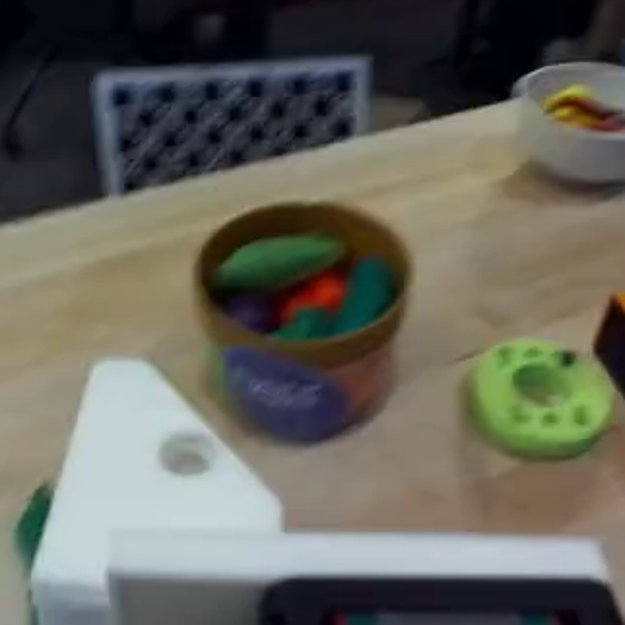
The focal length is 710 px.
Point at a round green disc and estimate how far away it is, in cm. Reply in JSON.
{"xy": [540, 389], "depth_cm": 48.3}
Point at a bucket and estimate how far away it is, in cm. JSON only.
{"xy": [303, 385], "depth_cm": 41.2}
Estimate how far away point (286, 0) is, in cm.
155.5
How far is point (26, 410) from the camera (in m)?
0.485
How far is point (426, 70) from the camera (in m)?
3.096
